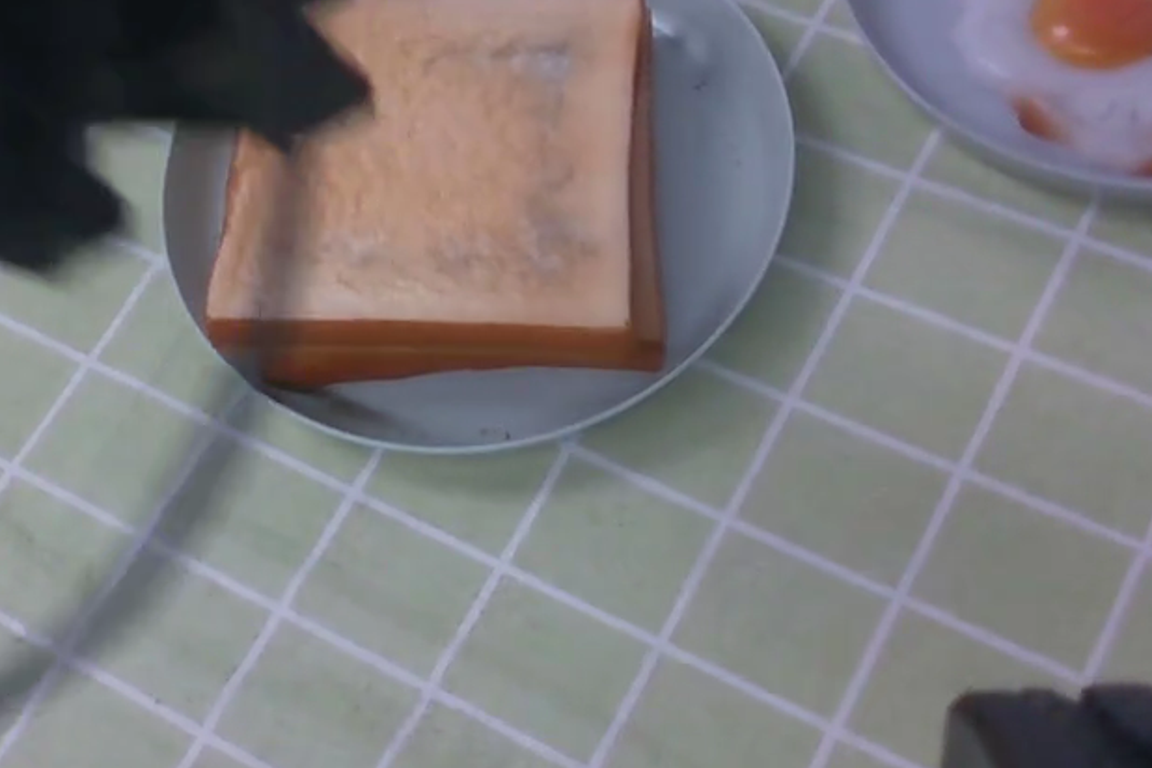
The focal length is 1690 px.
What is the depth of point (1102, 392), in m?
0.46
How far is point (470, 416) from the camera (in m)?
0.48
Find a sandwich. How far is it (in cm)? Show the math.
Pixel: (470, 256)
Edge pixels: (226, 195), (652, 175)
Size in pixels = √((652 − 226)² + (195 − 175)²) = 426 px
Real size ≈ 11.9 cm
Distance = focal length × real size ÷ size in pixels = 1690 × 11.9 ÷ 426 = 47.2 cm
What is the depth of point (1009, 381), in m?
0.46
